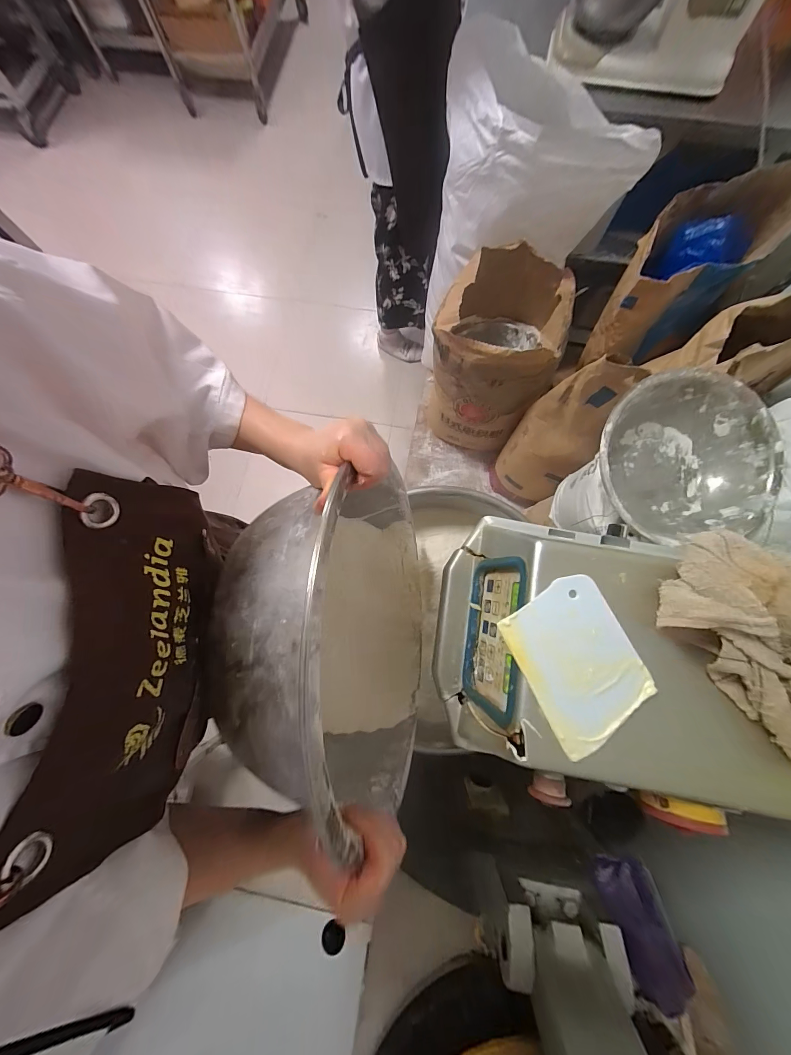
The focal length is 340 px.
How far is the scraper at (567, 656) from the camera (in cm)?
30.7
